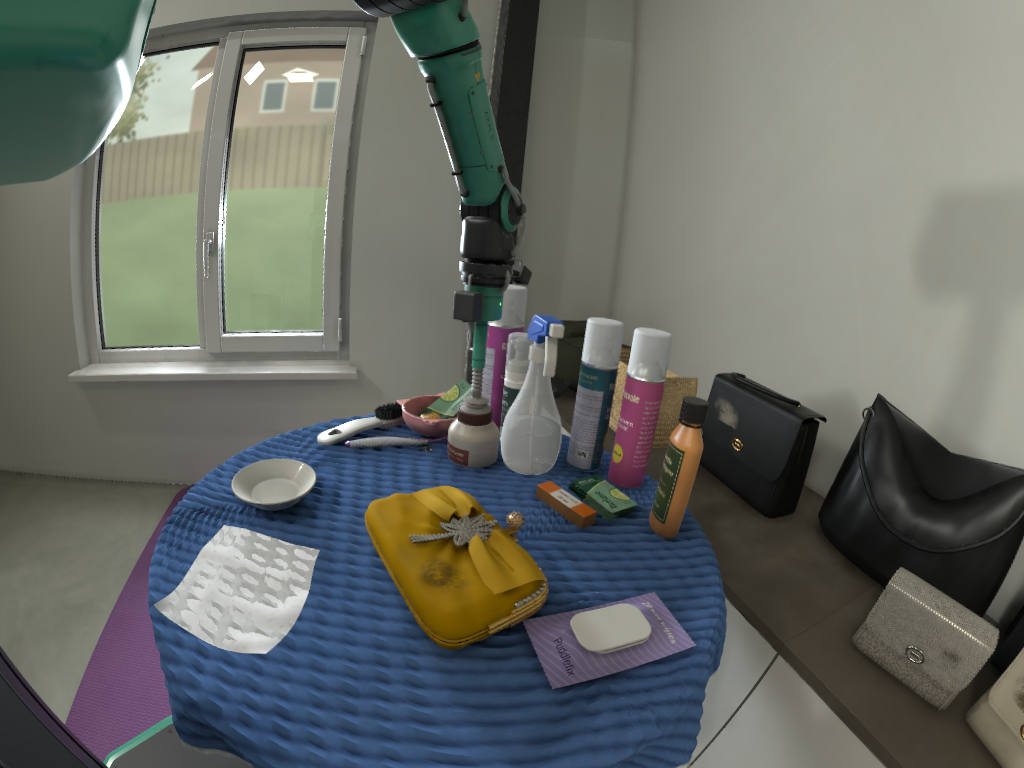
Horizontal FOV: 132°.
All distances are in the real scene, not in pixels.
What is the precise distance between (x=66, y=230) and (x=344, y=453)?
61.68 inches

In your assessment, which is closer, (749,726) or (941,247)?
(749,726)

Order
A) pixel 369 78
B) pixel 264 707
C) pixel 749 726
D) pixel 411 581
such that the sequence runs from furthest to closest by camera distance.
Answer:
pixel 369 78, pixel 749 726, pixel 411 581, pixel 264 707

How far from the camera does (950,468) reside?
0.452 m

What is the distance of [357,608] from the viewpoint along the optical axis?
34.2cm

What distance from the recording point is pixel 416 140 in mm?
1291

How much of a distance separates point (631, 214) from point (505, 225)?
118.6 centimetres

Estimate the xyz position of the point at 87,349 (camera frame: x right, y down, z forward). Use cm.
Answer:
(-166.7, -13.6, 117.3)

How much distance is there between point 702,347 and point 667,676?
1.058 m

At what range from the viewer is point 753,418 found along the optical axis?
763 mm

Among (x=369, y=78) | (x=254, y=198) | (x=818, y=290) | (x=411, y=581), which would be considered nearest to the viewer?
(x=411, y=581)

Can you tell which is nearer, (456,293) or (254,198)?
(456,293)

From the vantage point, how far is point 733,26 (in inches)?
34.70

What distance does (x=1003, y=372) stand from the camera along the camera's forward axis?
0.402m

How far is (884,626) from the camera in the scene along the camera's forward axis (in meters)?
0.357

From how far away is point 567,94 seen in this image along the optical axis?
1369 millimetres

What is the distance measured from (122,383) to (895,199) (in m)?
2.315

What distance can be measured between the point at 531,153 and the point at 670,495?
1.332 metres

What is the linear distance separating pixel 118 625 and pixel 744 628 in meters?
1.415

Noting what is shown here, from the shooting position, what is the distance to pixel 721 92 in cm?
99.7

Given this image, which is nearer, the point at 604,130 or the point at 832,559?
the point at 832,559

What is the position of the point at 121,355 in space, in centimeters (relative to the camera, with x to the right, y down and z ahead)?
(-151.0, -11.0, 124.7)

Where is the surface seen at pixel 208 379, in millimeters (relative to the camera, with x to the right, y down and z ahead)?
(-1036, -15, 1272)
